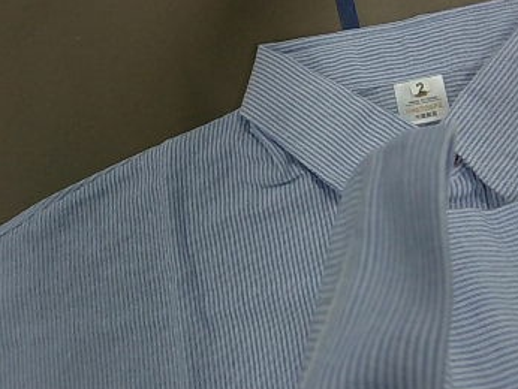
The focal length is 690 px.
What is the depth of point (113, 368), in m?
0.359
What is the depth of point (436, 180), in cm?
21.2
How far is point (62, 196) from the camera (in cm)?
39.4
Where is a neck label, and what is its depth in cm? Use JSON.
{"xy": [422, 102], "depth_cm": 36.9}
